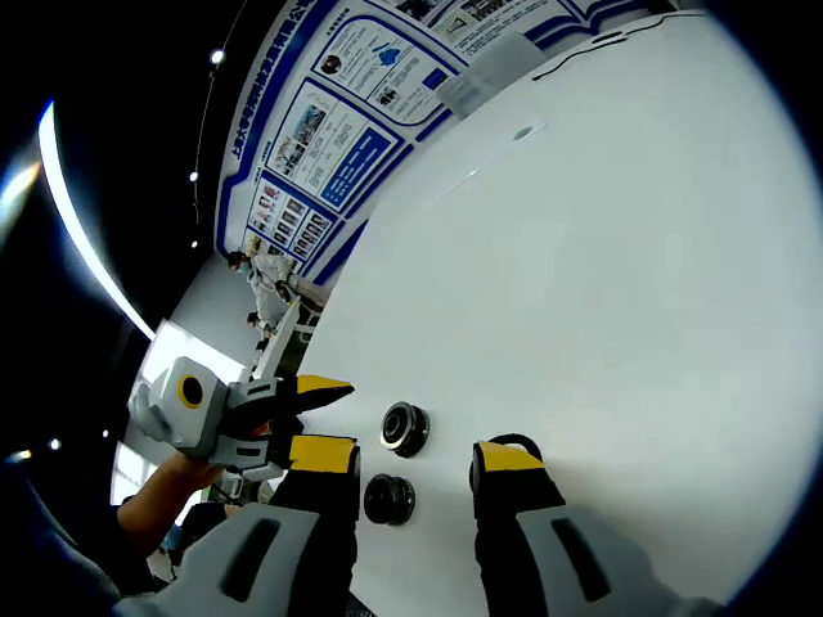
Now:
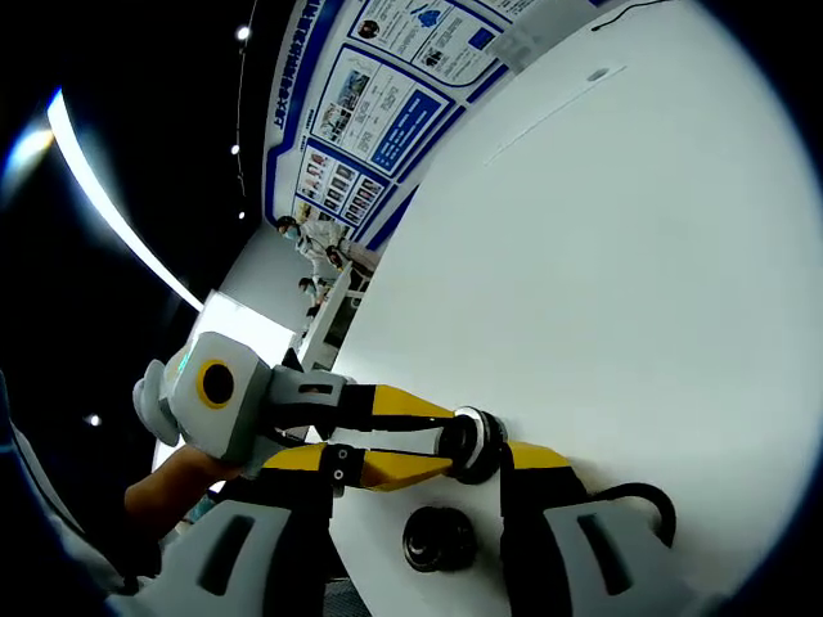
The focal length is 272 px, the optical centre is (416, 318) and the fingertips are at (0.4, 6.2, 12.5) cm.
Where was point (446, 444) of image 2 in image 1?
[387, 428]
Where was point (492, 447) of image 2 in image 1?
[417, 429]
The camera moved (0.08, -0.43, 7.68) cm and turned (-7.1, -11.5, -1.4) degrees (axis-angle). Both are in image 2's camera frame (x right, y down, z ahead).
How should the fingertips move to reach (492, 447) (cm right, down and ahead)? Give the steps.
Match in image 1: (417, 429)
Lens distortion: too large to triangulate
Depth ≈ 12.2 cm
Right of the camera ≈ 3.8 cm
Down from the camera ≈ 6.5 cm
From the fingertips = (right, down, depth) - fingertips = (3.8, 6.5, 12.2) - (0.4, 6.2, 12.5) = (3.4, 0.3, -0.3) cm
If I closed now, would that point be between the fingertips? maybe
